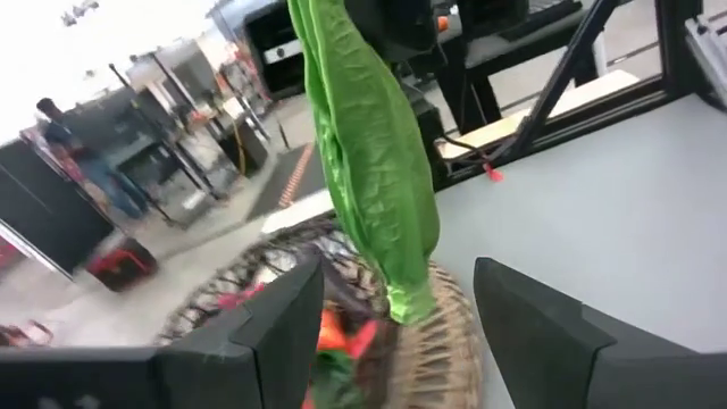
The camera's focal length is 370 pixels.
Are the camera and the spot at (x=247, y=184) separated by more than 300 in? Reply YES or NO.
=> NO
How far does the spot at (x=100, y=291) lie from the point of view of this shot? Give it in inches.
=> It's 140.4 in away.
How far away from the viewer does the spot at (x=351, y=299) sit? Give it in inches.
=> About 16.0 in.
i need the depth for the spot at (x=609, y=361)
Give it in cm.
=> 5.5 cm, roughly.
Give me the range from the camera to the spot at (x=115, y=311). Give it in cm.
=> Close to 303.7 cm.
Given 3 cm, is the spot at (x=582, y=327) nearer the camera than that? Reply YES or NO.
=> NO
